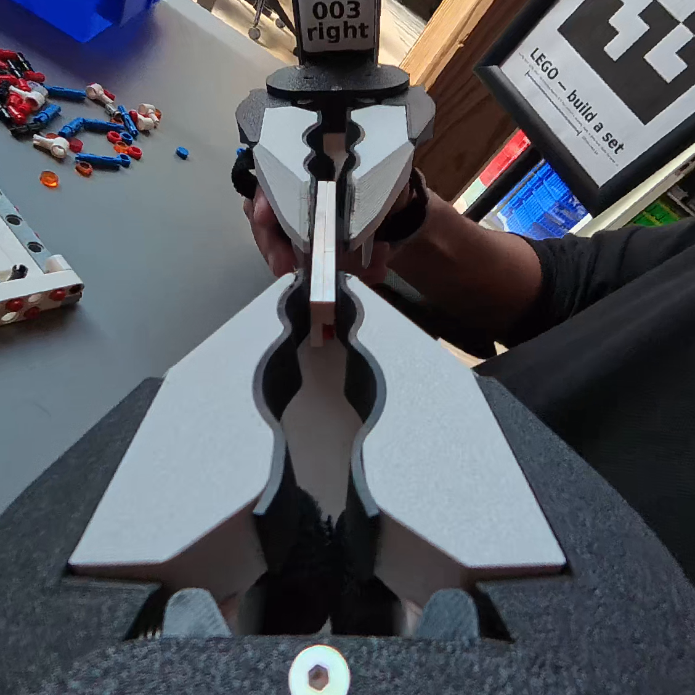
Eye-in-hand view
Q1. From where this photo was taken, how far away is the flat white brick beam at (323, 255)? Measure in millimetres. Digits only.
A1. 139

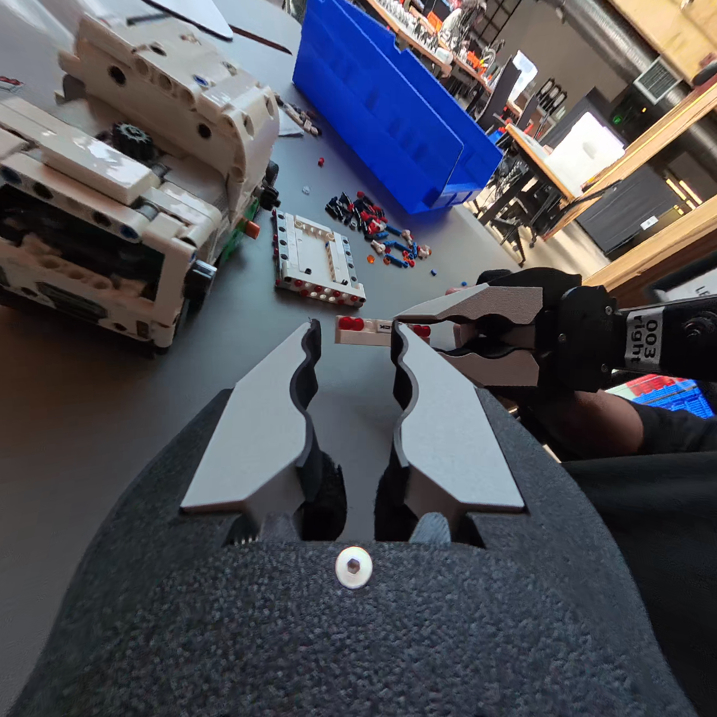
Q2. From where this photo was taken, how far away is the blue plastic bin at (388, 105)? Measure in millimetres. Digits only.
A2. 373

